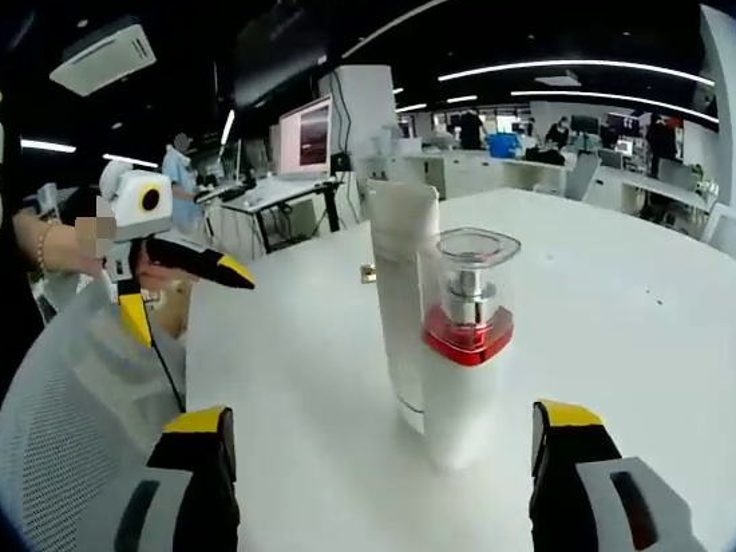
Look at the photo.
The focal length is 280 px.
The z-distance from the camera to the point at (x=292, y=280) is 51cm.
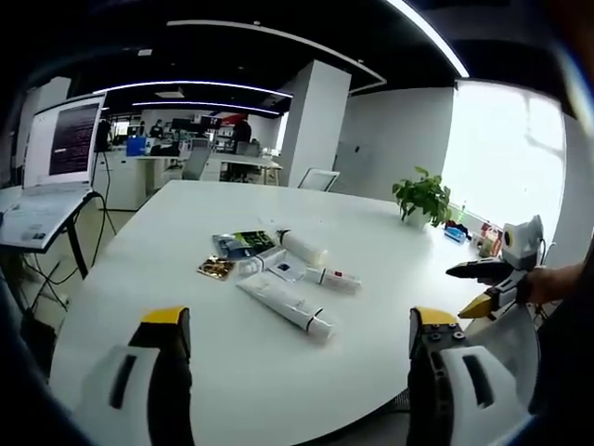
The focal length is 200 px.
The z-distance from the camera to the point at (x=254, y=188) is 108cm.
